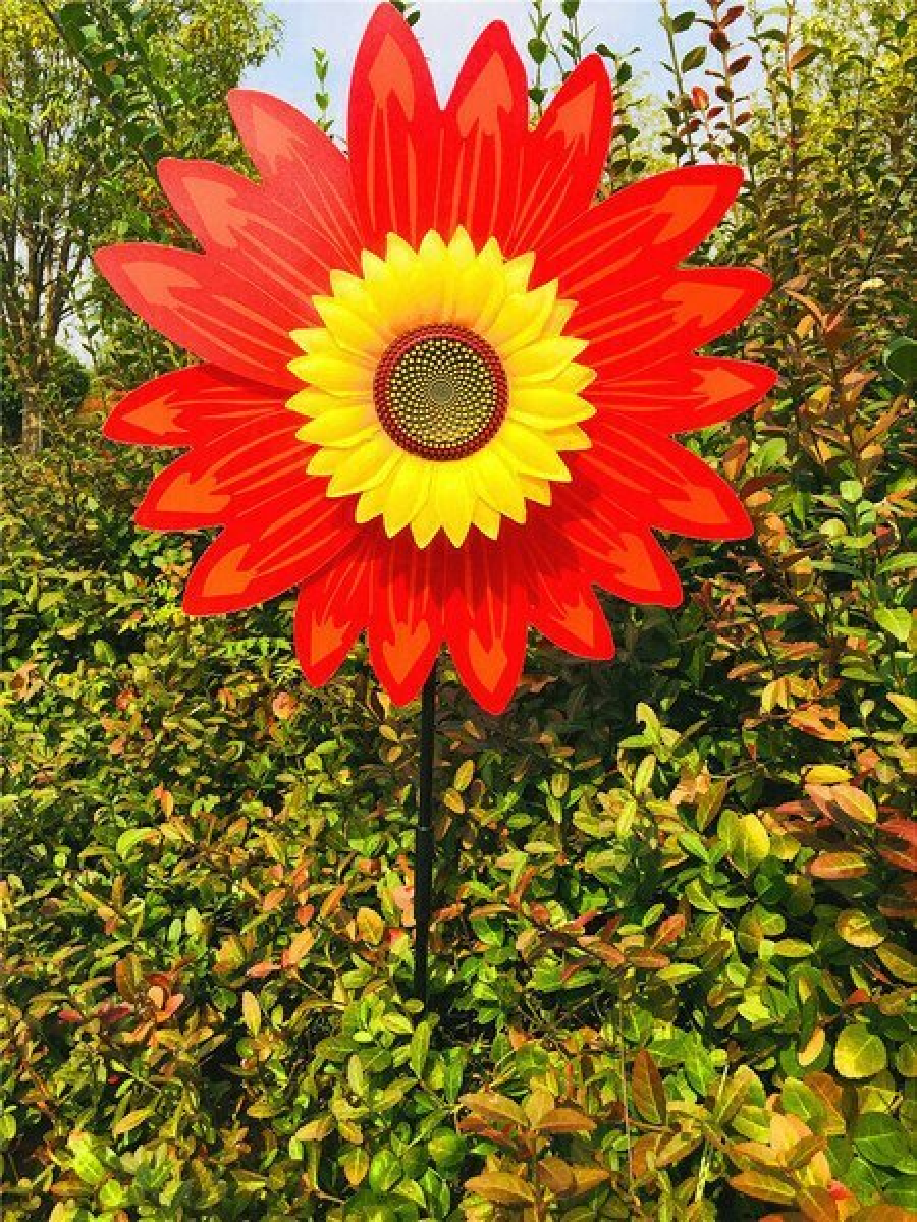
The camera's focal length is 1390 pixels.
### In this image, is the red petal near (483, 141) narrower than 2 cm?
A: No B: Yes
A

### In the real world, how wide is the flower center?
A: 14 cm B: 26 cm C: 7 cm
C

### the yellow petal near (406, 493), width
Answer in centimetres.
2 cm

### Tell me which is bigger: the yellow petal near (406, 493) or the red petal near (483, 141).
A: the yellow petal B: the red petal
B

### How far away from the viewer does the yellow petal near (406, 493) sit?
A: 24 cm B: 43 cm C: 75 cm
C

